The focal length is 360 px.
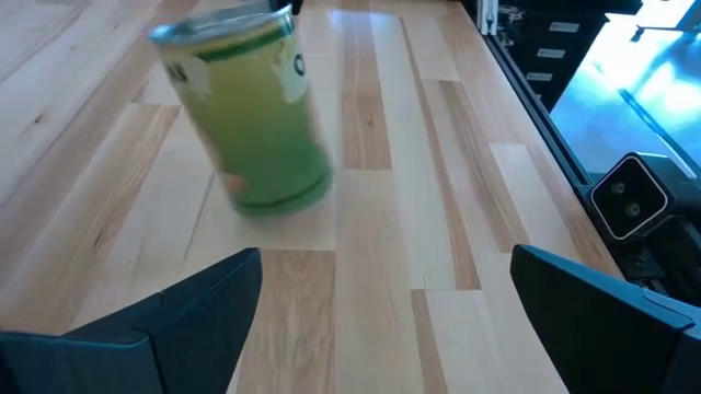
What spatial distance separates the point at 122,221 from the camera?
223mm

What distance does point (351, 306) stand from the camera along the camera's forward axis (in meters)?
0.198

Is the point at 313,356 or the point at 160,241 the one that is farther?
the point at 160,241

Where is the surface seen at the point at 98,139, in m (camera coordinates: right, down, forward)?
(-0.196, -0.047, 0.269)

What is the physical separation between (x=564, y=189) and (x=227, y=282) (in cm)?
27.3

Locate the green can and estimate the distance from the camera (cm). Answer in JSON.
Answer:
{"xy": [246, 115], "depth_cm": 17.2}

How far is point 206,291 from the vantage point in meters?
0.075

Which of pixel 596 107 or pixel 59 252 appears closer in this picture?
pixel 59 252

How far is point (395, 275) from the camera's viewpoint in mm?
214

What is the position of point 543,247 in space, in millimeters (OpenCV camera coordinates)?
(127, 32, 235)

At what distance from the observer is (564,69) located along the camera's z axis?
60.0 centimetres

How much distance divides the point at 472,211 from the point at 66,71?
37.8 centimetres

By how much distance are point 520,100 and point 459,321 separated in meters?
0.255

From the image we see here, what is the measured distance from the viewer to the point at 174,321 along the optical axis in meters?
0.064

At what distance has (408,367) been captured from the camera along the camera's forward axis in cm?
17.9

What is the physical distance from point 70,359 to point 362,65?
0.371 meters

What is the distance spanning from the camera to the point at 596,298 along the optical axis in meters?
0.074

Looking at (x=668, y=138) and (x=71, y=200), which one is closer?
(x=71, y=200)
